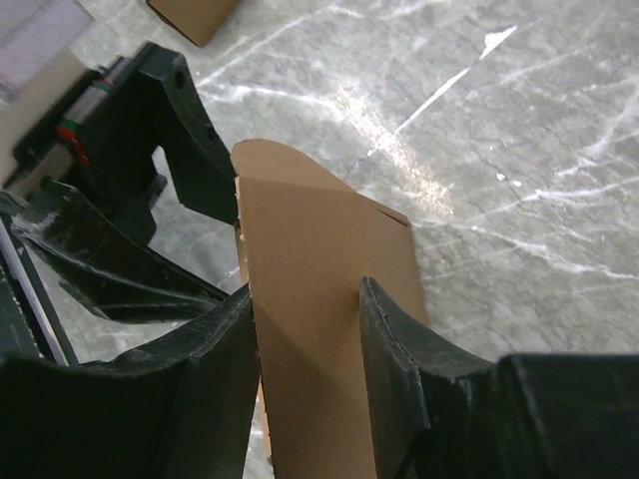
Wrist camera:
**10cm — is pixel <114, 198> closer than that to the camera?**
no

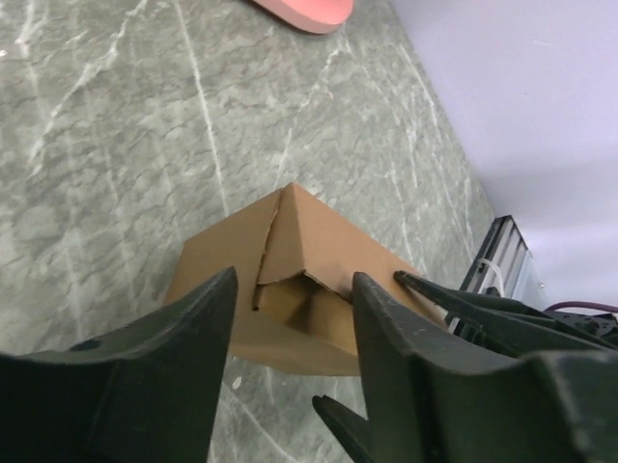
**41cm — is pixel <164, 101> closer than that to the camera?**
yes

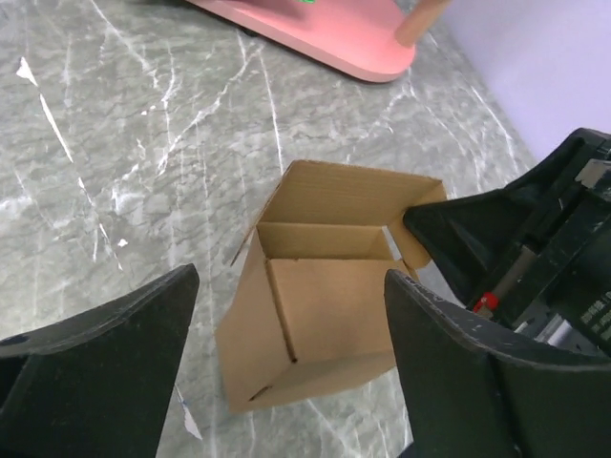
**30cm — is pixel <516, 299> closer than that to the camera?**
yes

